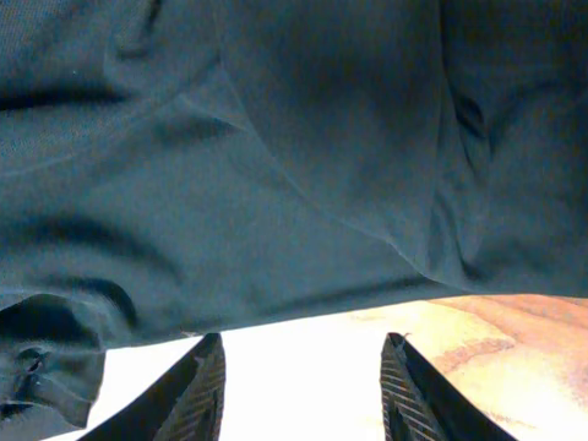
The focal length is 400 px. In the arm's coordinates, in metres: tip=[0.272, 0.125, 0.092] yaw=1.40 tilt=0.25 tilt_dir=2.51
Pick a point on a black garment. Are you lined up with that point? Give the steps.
Black garment: pixel (218, 164)
Where the gripper would land: (280, 246)
Error right in the image ~ -0.028 m
Error up in the image ~ 0.041 m
Image right, in the arm's axes = (cos(yaw), sin(yaw)) = (cos(1.40), sin(1.40)) = (0.170, 0.985)
Image up, in the arm's axes = (-sin(yaw), cos(yaw)) = (-0.985, 0.170)
Move = error right * image right + error up * image up = -0.028 * (0.170, 0.985) + 0.041 * (-0.985, 0.170) = (-0.045, -0.021) m
Goal = tip + move = (0.272, 0.125) + (-0.045, -0.021) = (0.227, 0.104) m
Distance to move = sqrt((-0.045)**2 + (-0.021)**2) = 0.050 m
Lined up (within 0.02 m)? 0.050 >= 0.02, so no
